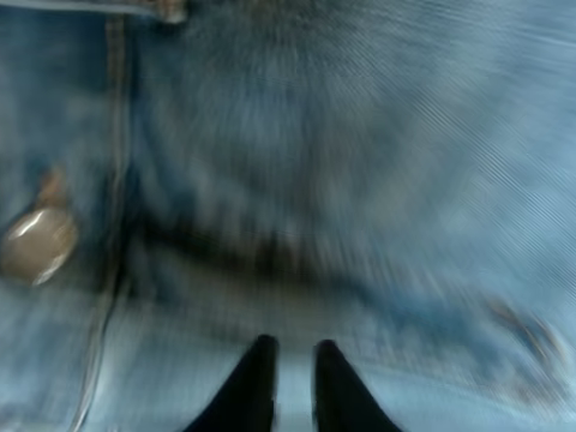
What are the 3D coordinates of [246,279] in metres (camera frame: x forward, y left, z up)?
(0.124, 0.013, -0.020)

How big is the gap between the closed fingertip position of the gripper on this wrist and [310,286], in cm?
3.2

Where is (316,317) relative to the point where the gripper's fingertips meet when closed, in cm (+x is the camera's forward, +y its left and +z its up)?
(3.4, -0.8, 0.0)

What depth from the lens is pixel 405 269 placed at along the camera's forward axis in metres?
0.122

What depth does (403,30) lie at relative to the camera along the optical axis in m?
0.090

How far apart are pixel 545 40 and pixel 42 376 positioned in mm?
187

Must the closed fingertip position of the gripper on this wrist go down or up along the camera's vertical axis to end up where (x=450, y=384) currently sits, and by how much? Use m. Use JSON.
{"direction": "down", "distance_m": 0.026}

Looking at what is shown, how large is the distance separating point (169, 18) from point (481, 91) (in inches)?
3.07

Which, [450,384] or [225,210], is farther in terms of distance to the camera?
[450,384]

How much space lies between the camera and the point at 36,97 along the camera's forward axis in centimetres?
10.3

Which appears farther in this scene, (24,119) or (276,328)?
(276,328)

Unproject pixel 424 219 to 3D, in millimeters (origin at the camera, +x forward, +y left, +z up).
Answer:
(114, -40, -1)

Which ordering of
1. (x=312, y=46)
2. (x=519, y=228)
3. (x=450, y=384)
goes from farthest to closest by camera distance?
(x=450, y=384) > (x=519, y=228) > (x=312, y=46)

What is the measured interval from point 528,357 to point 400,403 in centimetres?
4.8

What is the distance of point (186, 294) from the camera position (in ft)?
0.417

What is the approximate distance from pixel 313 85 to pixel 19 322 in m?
0.124

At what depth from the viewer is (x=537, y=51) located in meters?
0.089

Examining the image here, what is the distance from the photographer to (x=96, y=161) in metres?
0.110

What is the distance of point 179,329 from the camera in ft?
0.435

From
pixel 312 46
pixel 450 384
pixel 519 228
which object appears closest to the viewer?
pixel 312 46

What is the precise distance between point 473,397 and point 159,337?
0.114 m

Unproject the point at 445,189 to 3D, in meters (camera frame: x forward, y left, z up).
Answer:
(0.110, -0.045, 0.008)

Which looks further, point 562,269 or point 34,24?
point 562,269

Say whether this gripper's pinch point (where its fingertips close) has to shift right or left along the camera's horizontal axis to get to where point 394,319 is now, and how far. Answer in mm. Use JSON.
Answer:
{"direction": "right", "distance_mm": 34}

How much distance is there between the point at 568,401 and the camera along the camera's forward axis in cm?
13.6

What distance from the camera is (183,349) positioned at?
136mm
